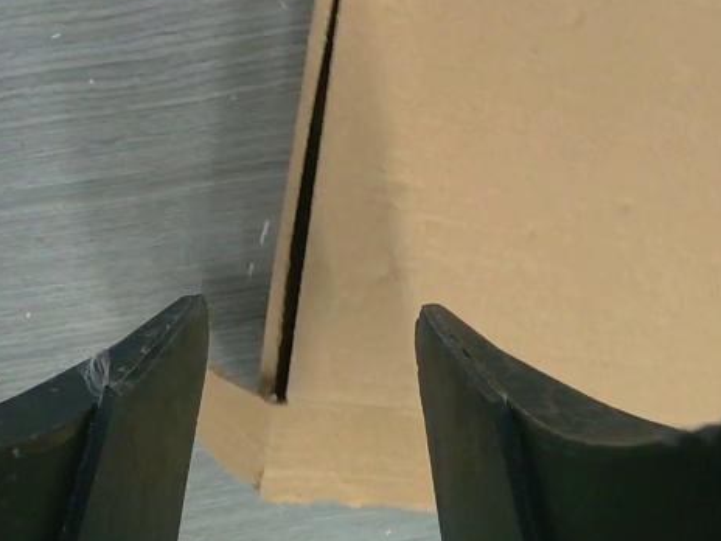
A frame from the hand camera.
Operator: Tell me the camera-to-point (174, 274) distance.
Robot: 258 mm.
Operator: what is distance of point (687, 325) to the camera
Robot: 215 mm.
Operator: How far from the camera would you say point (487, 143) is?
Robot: 197 mm.
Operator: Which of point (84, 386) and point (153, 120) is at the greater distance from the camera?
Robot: Point (153, 120).
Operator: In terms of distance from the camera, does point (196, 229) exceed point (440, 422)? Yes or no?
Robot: Yes.
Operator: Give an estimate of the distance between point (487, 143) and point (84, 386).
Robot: 147 mm.
